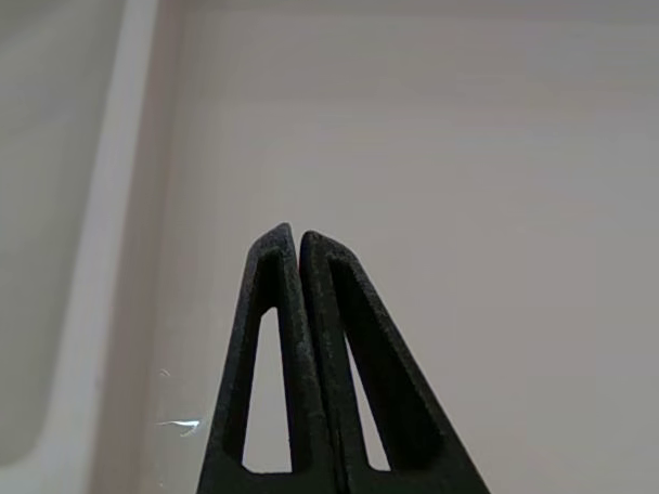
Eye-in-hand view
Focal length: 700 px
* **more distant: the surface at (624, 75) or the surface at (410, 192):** the surface at (624, 75)
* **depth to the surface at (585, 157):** 35.4 cm
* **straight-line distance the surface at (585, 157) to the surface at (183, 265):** 20.0 cm
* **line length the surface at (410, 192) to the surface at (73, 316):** 17.0 cm
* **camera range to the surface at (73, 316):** 21.9 cm
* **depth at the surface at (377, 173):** 33.4 cm
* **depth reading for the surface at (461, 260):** 31.0 cm
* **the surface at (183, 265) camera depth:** 29.5 cm
